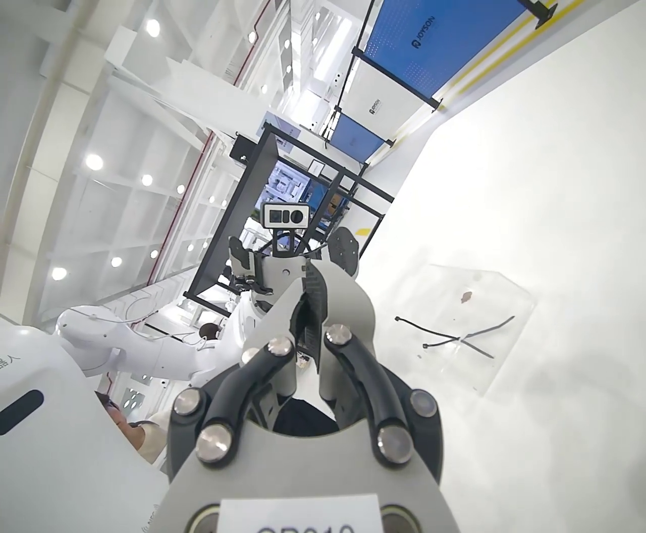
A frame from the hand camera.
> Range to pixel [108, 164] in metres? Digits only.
2.84
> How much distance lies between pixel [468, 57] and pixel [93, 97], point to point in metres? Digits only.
3.29
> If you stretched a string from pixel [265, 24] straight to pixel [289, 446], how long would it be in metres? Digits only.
6.09
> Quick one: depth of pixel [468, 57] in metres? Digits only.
1.76
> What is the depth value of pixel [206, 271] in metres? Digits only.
1.02
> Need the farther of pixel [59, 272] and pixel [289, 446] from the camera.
pixel [59, 272]
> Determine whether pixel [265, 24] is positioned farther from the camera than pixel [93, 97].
Yes
